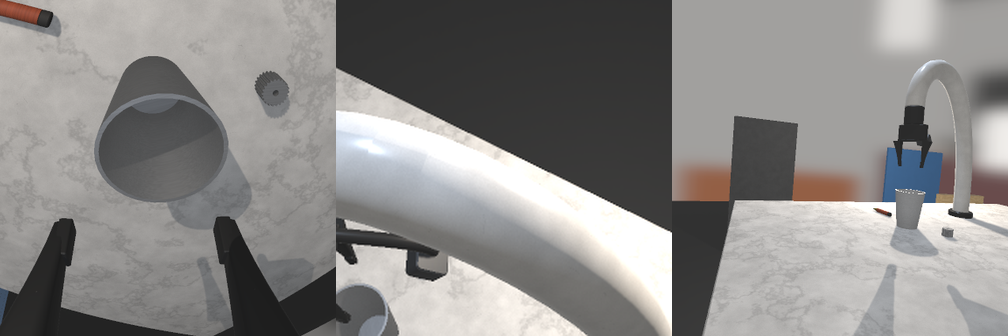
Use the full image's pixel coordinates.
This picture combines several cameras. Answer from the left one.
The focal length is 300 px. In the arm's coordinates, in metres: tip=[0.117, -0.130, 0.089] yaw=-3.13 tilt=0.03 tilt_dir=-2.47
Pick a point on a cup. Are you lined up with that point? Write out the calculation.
Cup: at (159, 135)
Going straight down, the gripper lands at: (137, 70)
Offset right in the picture: about 0.017 m
Offset up in the picture: about -0.049 m
Picture right, in the arm's axes = (cos(yaw), sin(yaw)) = (cos(-3.13), sin(-3.13)) = (-1.000, -0.012)
Picture up, in the arm's axes = (-sin(yaw), cos(yaw)) = (0.012, -1.000)
Move = offset right * picture right + offset up * picture up = 0.017 * (-1.000, -0.012) + (-0.049) * (0.012, -1.000) = (-0.018, 0.049) m
New position = tip + move = (0.117, -0.130) + (-0.018, 0.049) = (0.099, -0.081) m
Length of the move = sqrt((-0.018)^2 + 0.049^2) = 0.052 m
Lined up (within 0.02 m)? 0.052 >= 0.02, so no
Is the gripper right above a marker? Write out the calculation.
Marker: at (8, 9)
Going straight down, the gripper lands at: (137, 70)
Offset right in the picture: about -0.106 m
Offset up in the picture: about 0.071 m
Picture right, in the arm's axes = (cos(yaw), sin(yaw)) = (cos(-3.13), sin(-3.13)) = (-1.000, -0.012)
Picture up, in the arm's axes = (-sin(yaw), cos(yaw)) = (0.012, -1.000)
Move = offset right * picture right + offset up * picture up = -0.106 * (-1.000, -0.012) + 0.071 * (0.012, -1.000) = (0.107, -0.070) m
New position = tip + move = (0.117, -0.130) + (0.107, -0.070) = (0.224, -0.200) m
Length of the move = sqrt(0.107^2 + (-0.070)^2) = 0.128 m
Lined up (within 0.02 m)? 0.128 >= 0.02, so no
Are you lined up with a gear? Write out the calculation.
Gear: at (271, 88)
Going straight down, the gripper lands at: (137, 70)
Offset right in the picture: about 0.124 m
Offset up in the picture: about -0.008 m
Picture right, in the arm's axes = (cos(yaw), sin(yaw)) = (cos(-3.13), sin(-3.13)) = (-1.000, -0.012)
Picture up, in the arm's axes = (-sin(yaw), cos(yaw)) = (0.012, -1.000)
Move = offset right * picture right + offset up * picture up = 0.124 * (-1.000, -0.012) + (-0.008) * (0.012, -1.000) = (-0.124, 0.007) m
New position = tip + move = (0.117, -0.130) + (-0.124, 0.007) = (-0.007, -0.123) m
Length of the move = sqrt((-0.124)^2 + 0.007^2) = 0.124 m
Lined up (within 0.02 m)? 0.124 >= 0.02, so no
